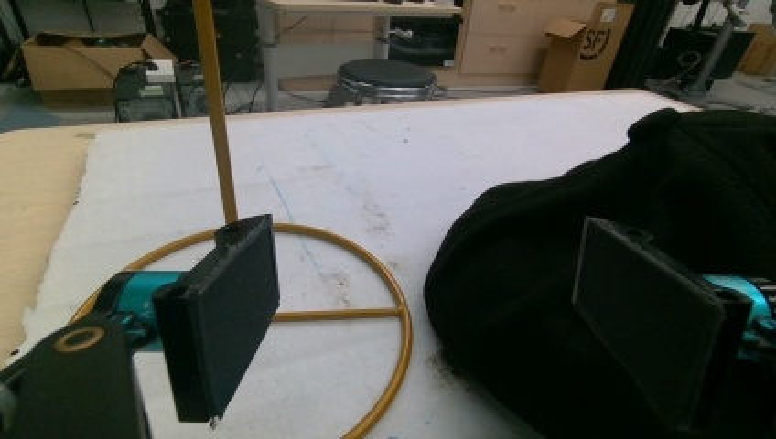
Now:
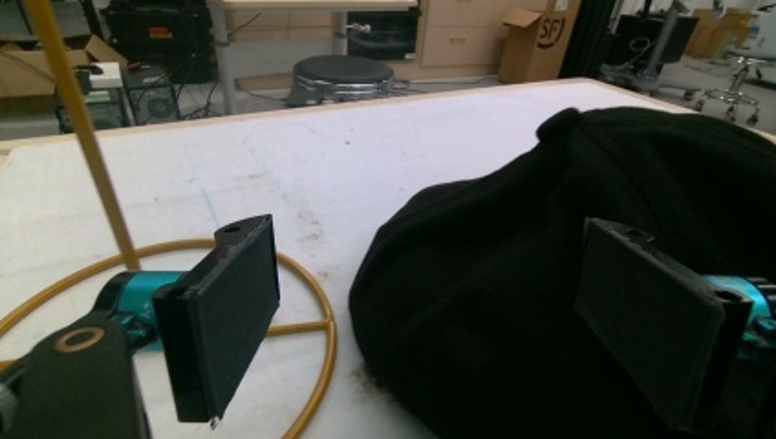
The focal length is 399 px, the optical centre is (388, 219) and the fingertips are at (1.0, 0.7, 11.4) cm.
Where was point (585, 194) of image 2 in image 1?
[694, 191]
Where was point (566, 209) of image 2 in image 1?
[670, 206]
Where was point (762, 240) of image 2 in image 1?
out of view
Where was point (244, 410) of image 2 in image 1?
[327, 385]
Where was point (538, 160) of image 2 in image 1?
[632, 158]
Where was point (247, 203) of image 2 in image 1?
[314, 193]
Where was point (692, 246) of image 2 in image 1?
out of view
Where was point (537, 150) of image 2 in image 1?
[627, 149]
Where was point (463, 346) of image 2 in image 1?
[563, 334]
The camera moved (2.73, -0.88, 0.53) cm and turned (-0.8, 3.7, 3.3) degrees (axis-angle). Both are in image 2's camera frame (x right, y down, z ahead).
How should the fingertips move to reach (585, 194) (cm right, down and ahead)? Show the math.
In image 1: (694, 191)
Lens distortion: small
Corrected for the turn = (694, 191) rotated by (0.8, -3.7, -3.3) degrees = (653, 171)
Disparity in x = 653 - 585 = 68 px
Pixels from centre = 653 - 388 = 265 px
Depth = (focal length · move right - pixels from centre · move ahead) / disparity = (399 · 2.73 - 265 · 0.53) / 68 = (1089.27 - 140.45) / 68 = 948.82 / 68 = 14.0 cm
Right of the camera = (x - centre x) · depth / focal length = (585 - 388) · 14.0 / 399 = 6.9 cm
Down from the camera = (y - centre y) · depth / focal length = (194 - 219) · 14.0 / 399 = -0.9 cm
Offset = (right, down, depth) - fingertips = (6.9, -0.9, 14.0) - (1.0, 0.7, 11.4) = (5.9, -1.6, 2.6) cm
Between the fingers? no
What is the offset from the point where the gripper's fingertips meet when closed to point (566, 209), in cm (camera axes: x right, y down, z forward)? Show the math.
In image 1: (670, 206)
Lens distortion: small
Corrected for the turn = (670, 206) rotated by (0.8, -3.7, -3.3) degrees = (632, 186)
Disparity in x = 632 - 566 = 66 px
Pixels from centre = 632 - 388 = 244 px
Depth = (focal length · move right - pixels from centre · move ahead) / disparity = (399 · 2.73 - 244 · 0.53) / 66 = (1089.27 - 129.32) / 66 = 959.95 / 66 = 14.5 cm
Right of the camera = (x - centre x) · depth / focal length = (566 - 388) · 14.5 / 399 = 6.5 cm
Down from the camera = (y - centre y) · depth / focal length = (209 - 219) · 14.5 / 399 = -0.4 cm
Offset = (right, down, depth) - fingertips = (6.5, -0.4, 14.5) - (1.0, 0.7, 11.4) = (5.5, -1.1, 3.1) cm
Between the fingers? no
